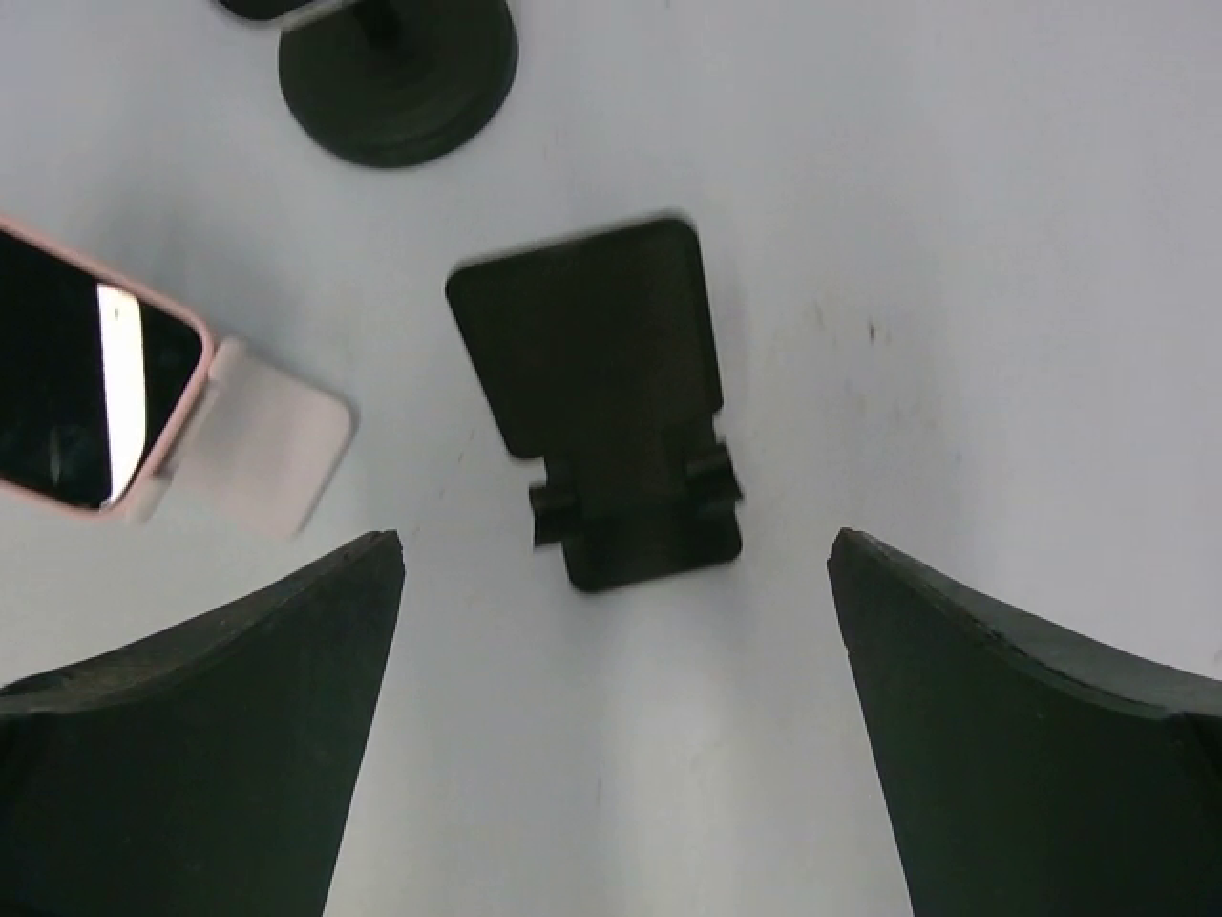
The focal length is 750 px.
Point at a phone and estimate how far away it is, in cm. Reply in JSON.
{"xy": [67, 383], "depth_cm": 23.0}
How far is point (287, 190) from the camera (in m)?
0.345
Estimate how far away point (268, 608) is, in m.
0.103
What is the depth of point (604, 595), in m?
0.298
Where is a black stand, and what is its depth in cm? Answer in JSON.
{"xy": [596, 375], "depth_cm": 21.5}
